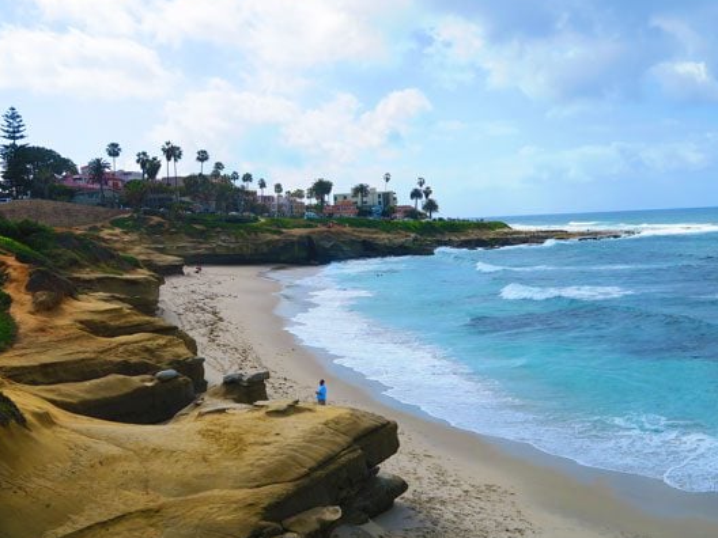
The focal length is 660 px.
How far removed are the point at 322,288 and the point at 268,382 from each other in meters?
28.1

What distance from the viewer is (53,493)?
7.51 m

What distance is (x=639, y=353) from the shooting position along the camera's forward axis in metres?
25.5

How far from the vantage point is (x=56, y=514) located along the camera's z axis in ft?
24.0

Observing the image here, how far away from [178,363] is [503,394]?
402 inches

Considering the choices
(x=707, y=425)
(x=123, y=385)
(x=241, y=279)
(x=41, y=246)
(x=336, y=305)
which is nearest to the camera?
(x=123, y=385)

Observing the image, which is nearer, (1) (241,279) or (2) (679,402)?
(2) (679,402)

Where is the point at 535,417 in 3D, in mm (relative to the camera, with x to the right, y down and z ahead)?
(4833, 4091, 18219)

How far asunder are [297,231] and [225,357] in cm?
5554

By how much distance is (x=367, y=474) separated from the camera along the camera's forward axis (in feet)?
34.8

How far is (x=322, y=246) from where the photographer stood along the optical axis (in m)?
79.0

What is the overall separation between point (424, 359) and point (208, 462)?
56.5 feet

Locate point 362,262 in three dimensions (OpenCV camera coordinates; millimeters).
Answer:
(377, -709, 76214)

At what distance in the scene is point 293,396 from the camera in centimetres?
1931

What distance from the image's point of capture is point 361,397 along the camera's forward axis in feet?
66.1

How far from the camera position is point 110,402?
12.1m

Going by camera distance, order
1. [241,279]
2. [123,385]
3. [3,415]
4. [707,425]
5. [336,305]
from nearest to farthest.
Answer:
[3,415] < [123,385] < [707,425] < [336,305] < [241,279]

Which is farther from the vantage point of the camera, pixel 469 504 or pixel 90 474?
pixel 469 504

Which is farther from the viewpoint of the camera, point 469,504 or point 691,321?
point 691,321

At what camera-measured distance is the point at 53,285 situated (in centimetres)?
1858

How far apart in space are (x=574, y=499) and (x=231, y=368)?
39.5 ft

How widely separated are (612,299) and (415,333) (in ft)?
52.6

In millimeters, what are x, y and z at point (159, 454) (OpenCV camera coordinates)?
(-2663, 2480, 8749)
